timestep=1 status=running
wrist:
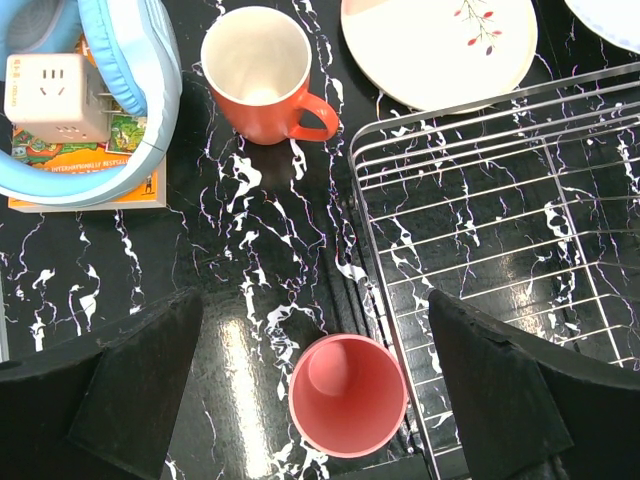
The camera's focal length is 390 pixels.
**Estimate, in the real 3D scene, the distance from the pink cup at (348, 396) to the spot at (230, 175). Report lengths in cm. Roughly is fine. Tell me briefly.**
Best guess: 23cm.

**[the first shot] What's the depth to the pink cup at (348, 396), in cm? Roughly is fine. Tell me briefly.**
Depth: 34cm.

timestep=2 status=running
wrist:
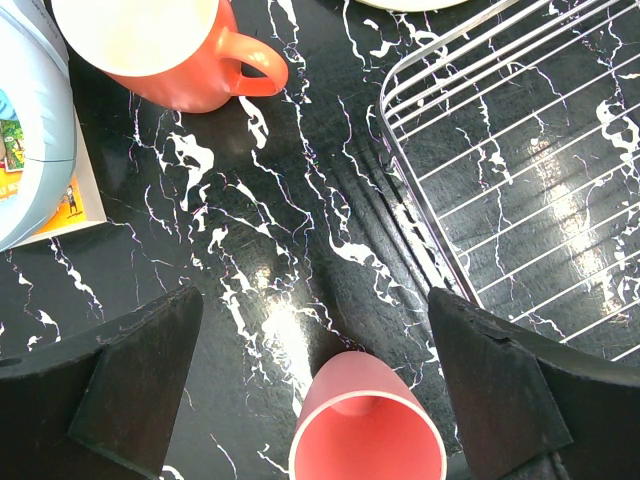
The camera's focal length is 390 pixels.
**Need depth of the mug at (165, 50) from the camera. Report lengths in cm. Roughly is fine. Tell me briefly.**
It's 19cm away.

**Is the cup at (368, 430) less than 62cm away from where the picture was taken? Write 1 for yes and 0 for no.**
1

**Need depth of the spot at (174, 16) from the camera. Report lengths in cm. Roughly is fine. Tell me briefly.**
20cm from the camera.

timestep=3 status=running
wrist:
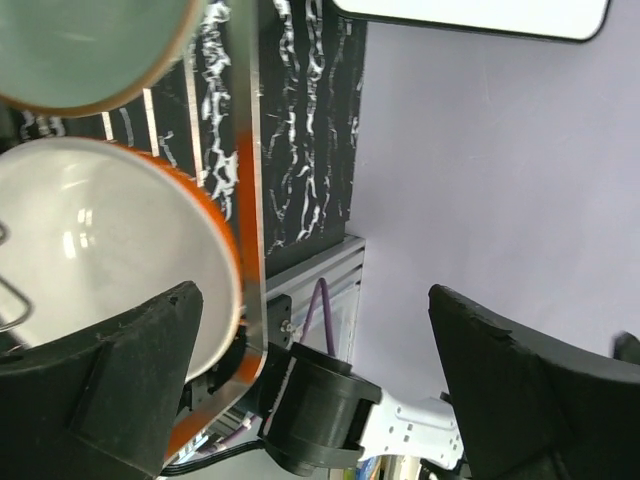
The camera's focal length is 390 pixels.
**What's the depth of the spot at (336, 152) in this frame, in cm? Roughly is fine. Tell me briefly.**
Depth: 48cm.

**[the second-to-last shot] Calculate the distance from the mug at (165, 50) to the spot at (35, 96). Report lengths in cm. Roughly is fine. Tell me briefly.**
Looks like 8cm.

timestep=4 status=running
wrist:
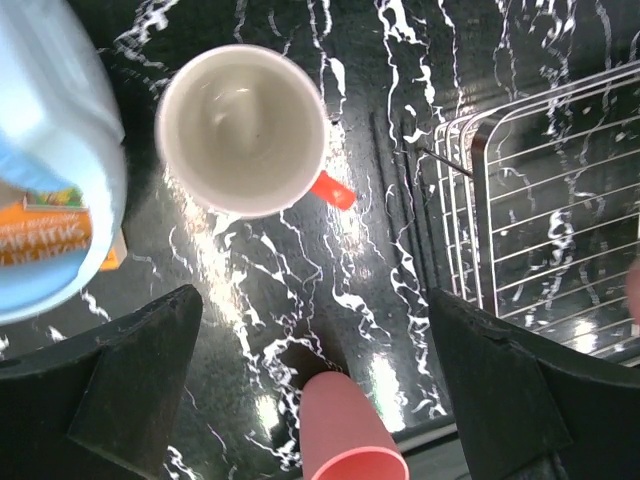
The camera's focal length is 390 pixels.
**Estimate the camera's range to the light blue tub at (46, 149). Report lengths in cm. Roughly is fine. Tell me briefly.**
Looks like 17cm.

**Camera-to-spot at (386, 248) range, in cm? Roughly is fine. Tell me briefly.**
Maybe 34cm.

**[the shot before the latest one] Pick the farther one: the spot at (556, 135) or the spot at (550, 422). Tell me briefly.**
Probably the spot at (556, 135).

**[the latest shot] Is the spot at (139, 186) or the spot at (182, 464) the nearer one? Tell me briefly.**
The spot at (139, 186) is nearer the lens.

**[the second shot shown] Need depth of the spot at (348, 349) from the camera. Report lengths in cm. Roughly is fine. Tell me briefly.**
The spot at (348, 349) sits about 30cm away.

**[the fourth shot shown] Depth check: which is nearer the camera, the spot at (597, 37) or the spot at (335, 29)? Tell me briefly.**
The spot at (335, 29), I think.

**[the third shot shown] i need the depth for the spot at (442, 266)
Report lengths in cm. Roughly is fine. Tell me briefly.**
Approximately 57cm.

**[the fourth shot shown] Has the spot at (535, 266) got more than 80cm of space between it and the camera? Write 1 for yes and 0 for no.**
0

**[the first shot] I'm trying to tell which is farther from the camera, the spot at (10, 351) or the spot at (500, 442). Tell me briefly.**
The spot at (10, 351) is more distant.

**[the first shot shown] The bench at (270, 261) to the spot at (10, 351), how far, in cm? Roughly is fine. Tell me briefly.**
roughly 24cm

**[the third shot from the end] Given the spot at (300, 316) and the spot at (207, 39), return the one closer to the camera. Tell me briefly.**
The spot at (207, 39) is nearer.

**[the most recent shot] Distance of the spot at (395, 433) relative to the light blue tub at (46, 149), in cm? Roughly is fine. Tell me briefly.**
Around 41cm.

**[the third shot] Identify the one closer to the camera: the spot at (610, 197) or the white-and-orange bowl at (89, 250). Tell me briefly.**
That would be the white-and-orange bowl at (89, 250).

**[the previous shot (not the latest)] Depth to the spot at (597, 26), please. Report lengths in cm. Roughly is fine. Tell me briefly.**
The spot at (597, 26) sits about 40cm away.

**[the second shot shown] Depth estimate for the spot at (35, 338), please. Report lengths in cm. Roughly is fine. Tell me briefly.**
Roughly 30cm.

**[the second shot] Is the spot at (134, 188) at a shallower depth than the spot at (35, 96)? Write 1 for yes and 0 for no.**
0

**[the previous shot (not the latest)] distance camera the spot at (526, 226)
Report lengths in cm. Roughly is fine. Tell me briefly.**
Roughly 50cm from the viewpoint.

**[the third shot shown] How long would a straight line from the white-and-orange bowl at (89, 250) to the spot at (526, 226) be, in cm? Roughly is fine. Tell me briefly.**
They're about 49cm apart.

